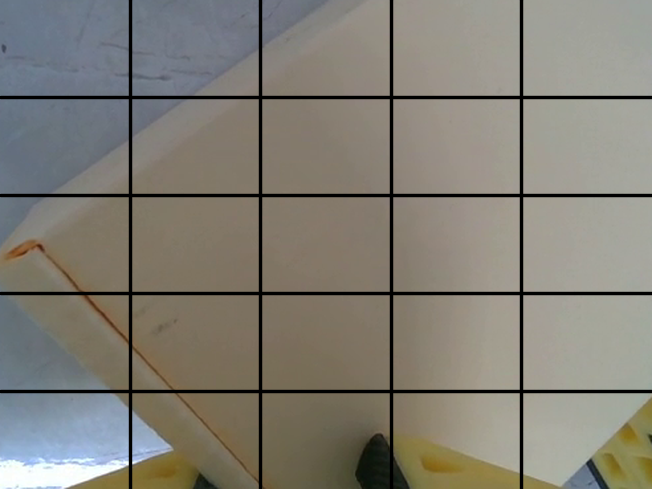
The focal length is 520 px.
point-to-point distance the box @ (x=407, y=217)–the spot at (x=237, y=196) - 1.1 inches.
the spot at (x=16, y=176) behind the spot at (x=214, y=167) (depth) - 0.8 inches.
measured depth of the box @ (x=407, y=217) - 3.3 inches.
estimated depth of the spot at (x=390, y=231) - 3.3 inches.
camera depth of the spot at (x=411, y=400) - 3.5 inches.
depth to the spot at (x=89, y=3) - 3.6 inches.
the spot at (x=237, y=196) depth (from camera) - 2.9 inches.
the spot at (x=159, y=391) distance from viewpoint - 2.8 inches.
